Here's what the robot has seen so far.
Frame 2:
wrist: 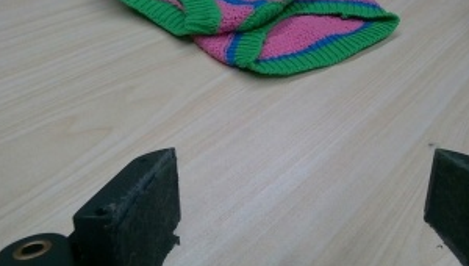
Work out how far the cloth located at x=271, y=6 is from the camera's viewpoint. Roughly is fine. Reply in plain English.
The cloth located at x=271, y=6 is at a depth of 253 mm.
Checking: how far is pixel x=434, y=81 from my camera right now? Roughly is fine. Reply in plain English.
By my estimate, pixel x=434, y=81 is 232 mm from the camera.
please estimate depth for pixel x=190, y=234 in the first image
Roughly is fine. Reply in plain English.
Pixel x=190, y=234 in the first image has a depth from the camera of 158 mm.
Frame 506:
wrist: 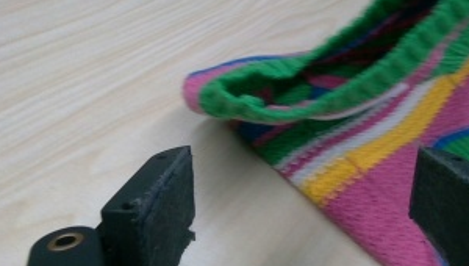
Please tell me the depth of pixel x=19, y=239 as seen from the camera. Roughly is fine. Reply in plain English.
The estimated depth of pixel x=19, y=239 from the camera is 151 mm.
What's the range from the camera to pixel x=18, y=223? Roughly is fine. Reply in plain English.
The camera sees pixel x=18, y=223 at a depth of 156 mm.
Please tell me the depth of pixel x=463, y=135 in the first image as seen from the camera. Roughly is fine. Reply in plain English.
The distance between the lens and pixel x=463, y=135 in the first image is 197 mm.
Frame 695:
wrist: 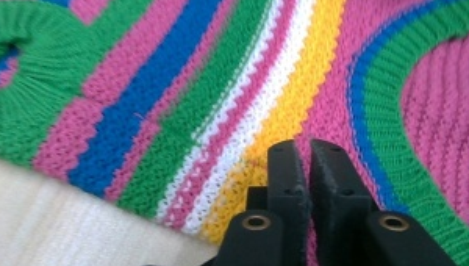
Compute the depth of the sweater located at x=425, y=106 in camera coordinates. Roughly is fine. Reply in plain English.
From where the picture was taken, the sweater located at x=425, y=106 is about 133 mm away.
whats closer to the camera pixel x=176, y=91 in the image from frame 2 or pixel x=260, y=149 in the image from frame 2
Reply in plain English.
Out of pixel x=176, y=91 in the image from frame 2 and pixel x=260, y=149 in the image from frame 2, closest to the camera is pixel x=260, y=149 in the image from frame 2.
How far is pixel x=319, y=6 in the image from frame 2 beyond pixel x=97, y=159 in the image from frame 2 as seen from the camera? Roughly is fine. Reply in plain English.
Pixel x=319, y=6 in the image from frame 2 is more remote from the camera than pixel x=97, y=159 in the image from frame 2 by 97 mm.
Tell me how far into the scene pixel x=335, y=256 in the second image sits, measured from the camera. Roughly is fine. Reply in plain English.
Looking through the camera, pixel x=335, y=256 in the second image is about 149 mm away.
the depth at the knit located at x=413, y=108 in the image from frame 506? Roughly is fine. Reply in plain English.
Relative to the camera, the knit located at x=413, y=108 in the image from frame 506 sits at a depth of 200 mm.
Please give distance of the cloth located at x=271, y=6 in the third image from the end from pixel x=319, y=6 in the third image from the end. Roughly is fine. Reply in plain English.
distance from the cloth located at x=271, y=6 in the third image from the end to pixel x=319, y=6 in the third image from the end is roughly 56 mm
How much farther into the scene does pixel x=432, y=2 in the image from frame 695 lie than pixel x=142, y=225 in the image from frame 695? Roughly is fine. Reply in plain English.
Taking pixel x=142, y=225 in the image from frame 695 as the reference, pixel x=432, y=2 in the image from frame 695 is farther away by 30 mm.
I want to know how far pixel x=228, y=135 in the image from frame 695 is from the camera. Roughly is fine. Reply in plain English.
Seen from the camera, pixel x=228, y=135 in the image from frame 695 lies at a depth of 126 mm.
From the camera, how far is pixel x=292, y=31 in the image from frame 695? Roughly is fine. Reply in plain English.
The depth of pixel x=292, y=31 in the image from frame 695 is 146 mm.
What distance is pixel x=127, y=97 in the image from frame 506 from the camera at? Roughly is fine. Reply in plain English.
The estimated depth of pixel x=127, y=97 in the image from frame 506 from the camera is 209 mm.
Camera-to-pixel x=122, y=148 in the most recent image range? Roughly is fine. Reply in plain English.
Looking through the camera, pixel x=122, y=148 in the most recent image is about 127 mm away.
